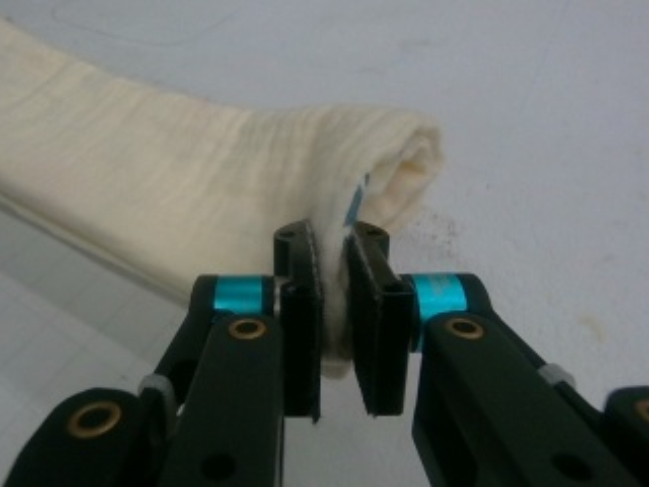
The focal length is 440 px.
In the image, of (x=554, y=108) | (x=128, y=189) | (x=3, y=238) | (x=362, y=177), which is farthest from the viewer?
(x=554, y=108)

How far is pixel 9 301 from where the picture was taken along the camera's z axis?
0.515 ft

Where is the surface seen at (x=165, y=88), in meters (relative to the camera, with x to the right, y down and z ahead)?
(-0.094, -0.092, 0.251)

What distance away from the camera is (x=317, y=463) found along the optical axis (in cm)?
12.6

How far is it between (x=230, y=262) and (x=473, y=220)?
0.107m

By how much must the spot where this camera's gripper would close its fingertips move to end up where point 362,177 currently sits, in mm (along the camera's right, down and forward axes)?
(12, -23, 1)

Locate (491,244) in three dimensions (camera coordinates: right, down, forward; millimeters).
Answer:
(65, 0, 179)

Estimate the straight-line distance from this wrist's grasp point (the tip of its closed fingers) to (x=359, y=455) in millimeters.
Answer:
58

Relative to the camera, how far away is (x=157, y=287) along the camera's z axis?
16.2 cm

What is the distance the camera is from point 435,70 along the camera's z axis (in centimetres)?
26.3

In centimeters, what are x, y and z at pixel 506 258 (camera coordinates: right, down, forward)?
(6.8, 0.6, 17.5)

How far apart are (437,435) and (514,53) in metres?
0.267

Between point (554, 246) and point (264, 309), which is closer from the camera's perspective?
point (264, 309)

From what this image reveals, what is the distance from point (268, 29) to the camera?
0.299m

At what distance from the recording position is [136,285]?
6.42 inches

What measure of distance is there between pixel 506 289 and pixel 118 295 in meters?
0.143

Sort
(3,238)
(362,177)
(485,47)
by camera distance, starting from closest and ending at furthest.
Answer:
(362,177) → (3,238) → (485,47)

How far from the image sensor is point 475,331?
7.1 cm

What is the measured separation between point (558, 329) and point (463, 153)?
0.307 ft

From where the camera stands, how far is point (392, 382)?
8.0 cm

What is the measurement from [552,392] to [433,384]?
0.018 m

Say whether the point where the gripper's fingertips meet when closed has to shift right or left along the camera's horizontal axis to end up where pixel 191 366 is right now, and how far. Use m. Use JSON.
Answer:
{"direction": "left", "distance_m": 0.019}

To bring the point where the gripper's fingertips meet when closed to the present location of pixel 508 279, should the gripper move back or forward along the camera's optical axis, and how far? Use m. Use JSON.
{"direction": "forward", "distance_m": 0.056}

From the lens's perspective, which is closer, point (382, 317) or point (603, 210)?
point (382, 317)

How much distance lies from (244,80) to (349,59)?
0.066m

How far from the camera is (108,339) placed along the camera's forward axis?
0.148 metres

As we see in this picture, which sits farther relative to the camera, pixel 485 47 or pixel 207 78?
pixel 485 47
